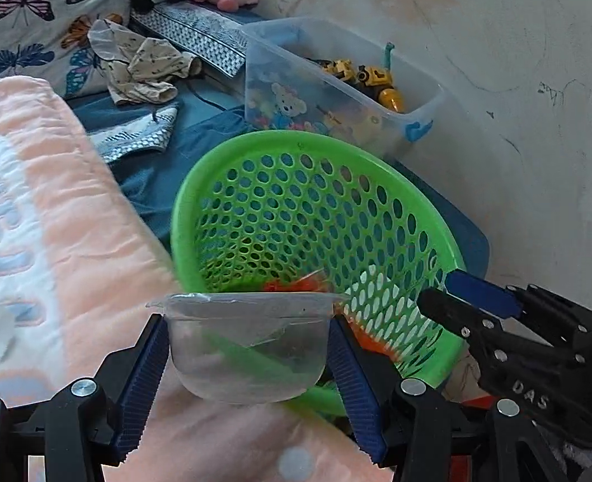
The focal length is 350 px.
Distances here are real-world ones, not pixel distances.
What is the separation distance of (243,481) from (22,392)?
143mm

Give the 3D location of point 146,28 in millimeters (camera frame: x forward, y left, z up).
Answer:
(921, 479, 719)

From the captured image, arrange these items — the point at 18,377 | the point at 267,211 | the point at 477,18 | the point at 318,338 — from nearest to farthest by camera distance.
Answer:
1. the point at 318,338
2. the point at 18,377
3. the point at 267,211
4. the point at 477,18

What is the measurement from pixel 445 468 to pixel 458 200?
3.058ft

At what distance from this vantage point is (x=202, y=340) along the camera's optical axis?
100 millimetres

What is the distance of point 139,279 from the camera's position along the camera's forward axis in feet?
0.690

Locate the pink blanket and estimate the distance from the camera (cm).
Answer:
[23,200], 21.9 cm

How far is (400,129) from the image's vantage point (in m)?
0.623

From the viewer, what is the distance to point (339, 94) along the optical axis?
24.57 inches

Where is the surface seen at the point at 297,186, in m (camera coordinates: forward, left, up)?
(0.386, -0.003, 0.061)

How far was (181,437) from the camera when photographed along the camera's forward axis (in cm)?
16.3

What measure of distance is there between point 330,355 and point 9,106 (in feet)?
1.393

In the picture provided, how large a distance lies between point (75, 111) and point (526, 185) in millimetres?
1170

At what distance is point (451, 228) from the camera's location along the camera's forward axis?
32.22 inches

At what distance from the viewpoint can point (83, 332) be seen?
0.179m

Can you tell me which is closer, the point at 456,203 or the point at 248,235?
the point at 248,235

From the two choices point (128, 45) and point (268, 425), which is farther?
point (128, 45)

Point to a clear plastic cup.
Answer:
[247,347]

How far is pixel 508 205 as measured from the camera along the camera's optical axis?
0.774m
